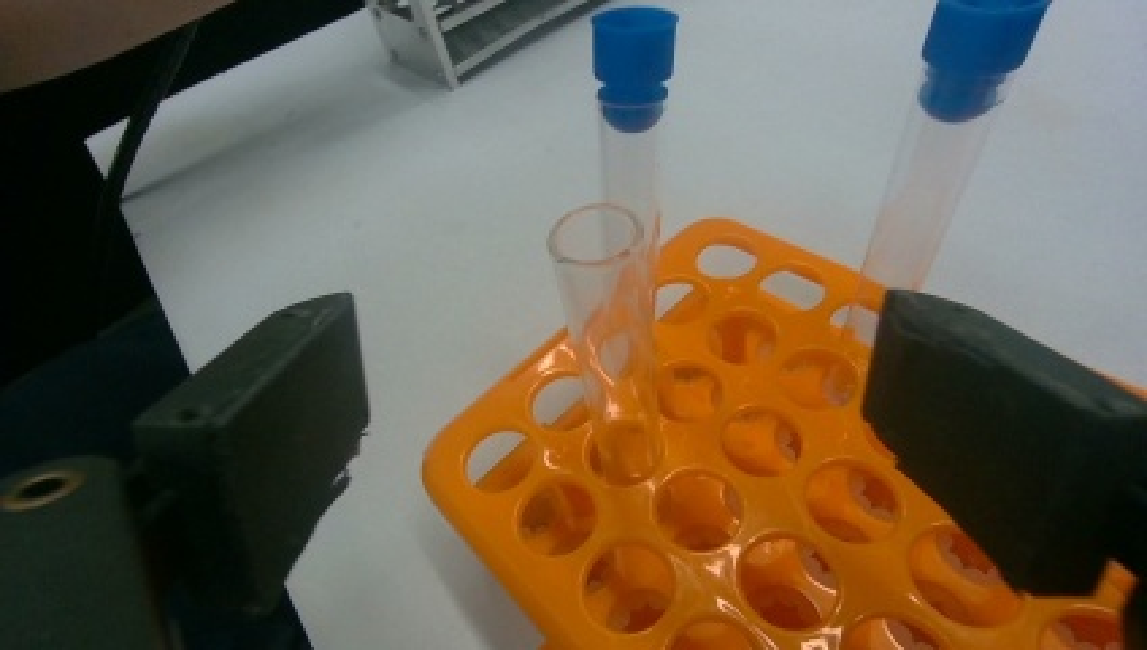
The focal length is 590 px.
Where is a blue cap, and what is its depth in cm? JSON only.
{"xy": [634, 31], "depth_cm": 10.5}
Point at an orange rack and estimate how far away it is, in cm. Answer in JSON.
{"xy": [777, 545], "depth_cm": 12.5}
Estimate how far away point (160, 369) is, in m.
0.331
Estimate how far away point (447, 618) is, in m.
0.171
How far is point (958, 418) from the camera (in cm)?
7.5
